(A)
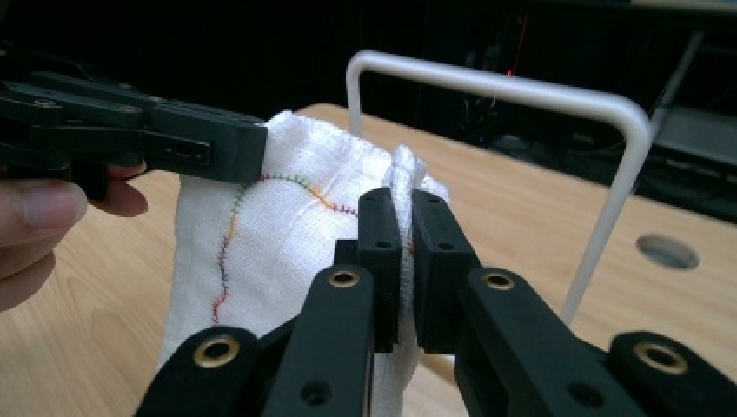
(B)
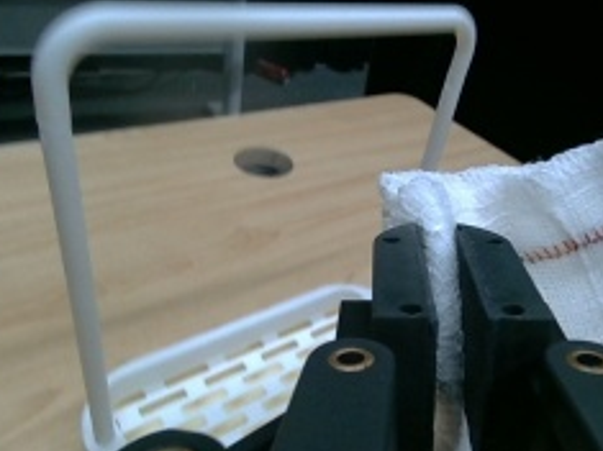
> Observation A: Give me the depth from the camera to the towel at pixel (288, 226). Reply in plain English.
Depth: 14.1 centimetres.
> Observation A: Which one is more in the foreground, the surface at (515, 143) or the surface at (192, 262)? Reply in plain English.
It looks like the surface at (192, 262) is nearer.
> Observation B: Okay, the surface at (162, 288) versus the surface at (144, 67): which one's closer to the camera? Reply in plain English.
The surface at (162, 288) sits closer.
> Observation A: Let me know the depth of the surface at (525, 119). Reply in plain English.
Around 190.0 centimetres.
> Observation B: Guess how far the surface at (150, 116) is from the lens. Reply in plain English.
Close to 191.9 centimetres.
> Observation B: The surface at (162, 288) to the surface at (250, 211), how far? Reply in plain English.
It comes to 10.1 centimetres.
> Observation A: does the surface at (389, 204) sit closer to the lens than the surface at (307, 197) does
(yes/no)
yes
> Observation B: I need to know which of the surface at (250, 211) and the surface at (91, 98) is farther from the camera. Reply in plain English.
The surface at (91, 98) lies farther out.
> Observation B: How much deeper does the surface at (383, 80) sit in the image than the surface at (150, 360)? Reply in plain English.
By about 129.6 centimetres.
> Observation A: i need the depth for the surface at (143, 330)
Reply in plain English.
I'd say 29.5 centimetres.
